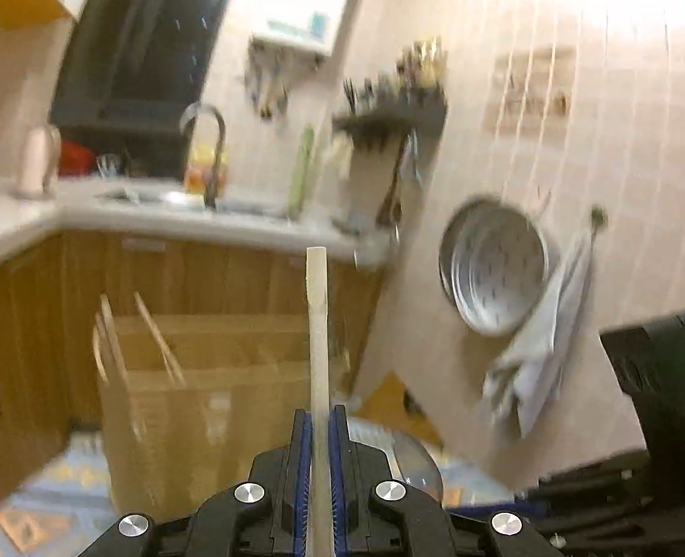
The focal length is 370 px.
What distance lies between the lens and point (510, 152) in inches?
30.93

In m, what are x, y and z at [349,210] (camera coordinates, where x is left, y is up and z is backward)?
(-0.030, 0.293, -1.575)

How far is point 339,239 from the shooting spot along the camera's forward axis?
118.3cm

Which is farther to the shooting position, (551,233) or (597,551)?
(551,233)

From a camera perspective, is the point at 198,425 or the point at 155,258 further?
the point at 155,258

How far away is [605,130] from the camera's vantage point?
54.0 cm

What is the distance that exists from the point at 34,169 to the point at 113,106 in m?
0.590

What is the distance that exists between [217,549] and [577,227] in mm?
739

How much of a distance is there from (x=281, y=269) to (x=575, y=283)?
823 millimetres

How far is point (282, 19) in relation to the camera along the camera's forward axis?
1.262 metres

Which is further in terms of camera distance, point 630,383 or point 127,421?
point 127,421

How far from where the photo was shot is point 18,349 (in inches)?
24.74

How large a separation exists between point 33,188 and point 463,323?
136.4cm

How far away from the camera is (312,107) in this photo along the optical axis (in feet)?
5.079

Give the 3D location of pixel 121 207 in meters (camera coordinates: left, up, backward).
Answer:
(0.637, 0.229, -0.941)

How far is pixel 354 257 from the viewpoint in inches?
45.45

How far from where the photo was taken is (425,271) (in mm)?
1058

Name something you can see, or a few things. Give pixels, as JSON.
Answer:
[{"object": "pale chopstick", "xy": [316, 351]}]
